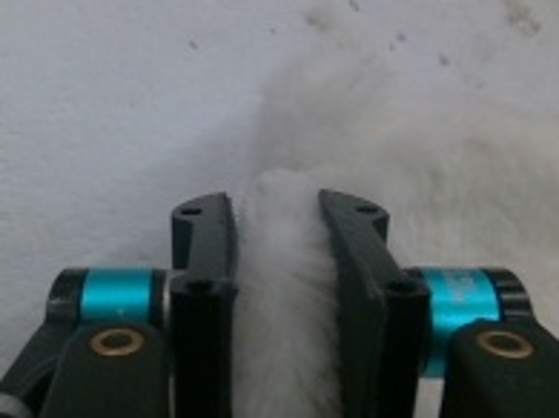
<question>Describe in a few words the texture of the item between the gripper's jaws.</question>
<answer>Soft and fluffy</answer>
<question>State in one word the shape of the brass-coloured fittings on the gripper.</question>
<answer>Round</answer>
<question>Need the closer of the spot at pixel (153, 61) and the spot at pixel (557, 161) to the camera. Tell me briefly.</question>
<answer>The spot at pixel (153, 61).</answer>
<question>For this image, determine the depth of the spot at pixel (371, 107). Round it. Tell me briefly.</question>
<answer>Its depth is about 16 cm.</answer>
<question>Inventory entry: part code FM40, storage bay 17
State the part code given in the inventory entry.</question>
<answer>The part code is FM40.</answer>
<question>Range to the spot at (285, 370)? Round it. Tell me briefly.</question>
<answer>That's 10 cm.</answer>
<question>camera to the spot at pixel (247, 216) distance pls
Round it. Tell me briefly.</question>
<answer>Depth: 11 cm.</answer>
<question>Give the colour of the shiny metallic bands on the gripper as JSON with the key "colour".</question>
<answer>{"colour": "turquoise"}</answer>
